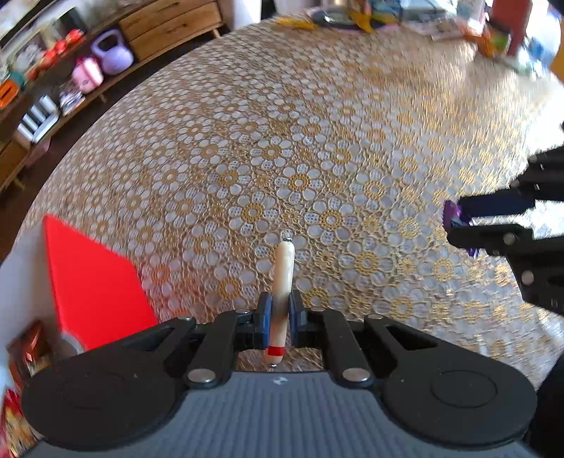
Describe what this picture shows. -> A black gripper at the bottom edge is at a thin cream-coloured stick over a patterned table, with a red and white box on the left and another black gripper holding something purple on the right.
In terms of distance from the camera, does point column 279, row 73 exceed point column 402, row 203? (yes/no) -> Yes.
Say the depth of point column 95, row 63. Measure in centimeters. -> 89.4 cm.
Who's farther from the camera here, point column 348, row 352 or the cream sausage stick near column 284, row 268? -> The cream sausage stick near column 284, row 268.
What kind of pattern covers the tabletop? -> Small round, flower-like shapes
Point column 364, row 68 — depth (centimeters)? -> 28.4 cm.
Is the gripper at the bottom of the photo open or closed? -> Closed, or nearly closed
